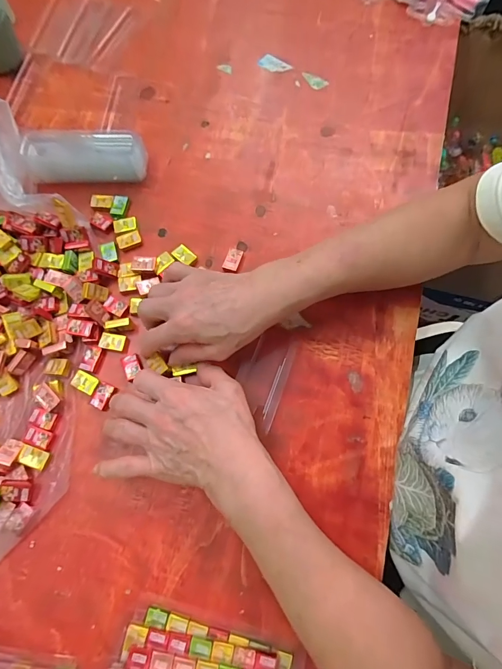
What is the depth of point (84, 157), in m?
0.40
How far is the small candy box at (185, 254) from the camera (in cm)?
39.9
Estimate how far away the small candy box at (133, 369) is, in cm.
36.2
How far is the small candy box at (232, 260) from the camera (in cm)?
39.3
